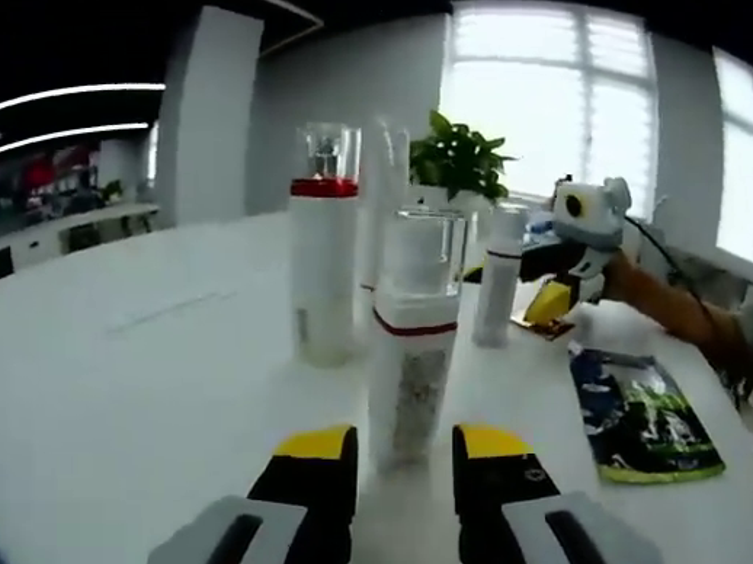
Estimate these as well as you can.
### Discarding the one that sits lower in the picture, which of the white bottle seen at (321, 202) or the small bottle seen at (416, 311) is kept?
The white bottle

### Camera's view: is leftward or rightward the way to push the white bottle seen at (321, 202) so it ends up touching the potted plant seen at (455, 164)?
Rightward

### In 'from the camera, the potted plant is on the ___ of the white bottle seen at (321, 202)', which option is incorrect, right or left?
Left

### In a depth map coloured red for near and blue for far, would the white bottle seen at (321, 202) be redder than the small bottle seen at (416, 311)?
No

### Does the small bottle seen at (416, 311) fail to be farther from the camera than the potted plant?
Yes

